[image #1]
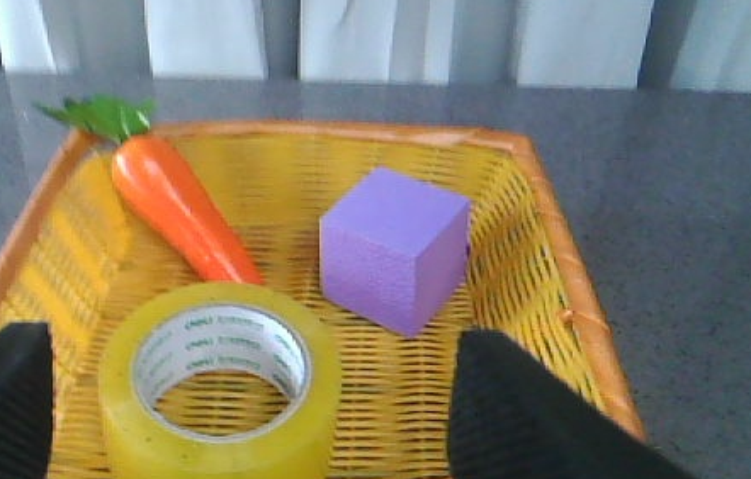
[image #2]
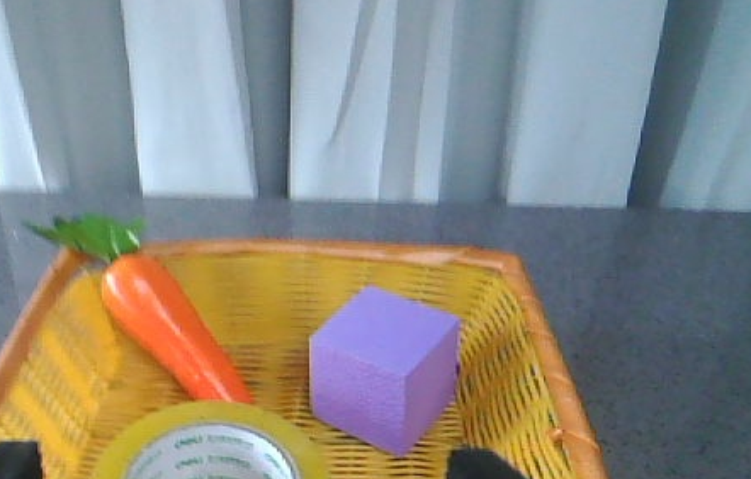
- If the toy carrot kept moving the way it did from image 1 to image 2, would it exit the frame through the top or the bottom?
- The bottom.
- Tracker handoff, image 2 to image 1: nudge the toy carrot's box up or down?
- Up.
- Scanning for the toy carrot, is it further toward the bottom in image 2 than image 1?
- Yes.
